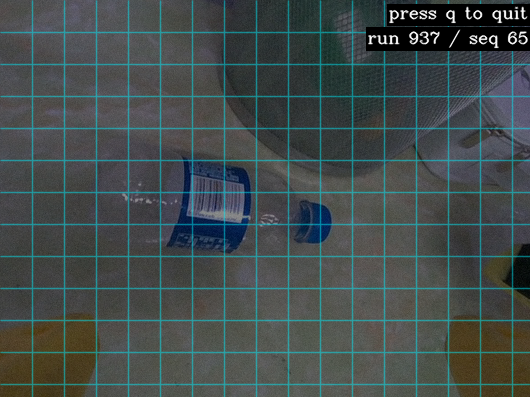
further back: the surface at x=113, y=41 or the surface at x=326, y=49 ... the surface at x=113, y=41
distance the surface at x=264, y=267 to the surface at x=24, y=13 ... 27.4 cm
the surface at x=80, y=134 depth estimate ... 24.7 cm
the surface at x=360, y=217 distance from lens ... 32.1 cm
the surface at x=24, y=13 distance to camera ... 27.7 cm
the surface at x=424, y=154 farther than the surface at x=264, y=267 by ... 14.0 cm
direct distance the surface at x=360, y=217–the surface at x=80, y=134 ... 23.7 cm
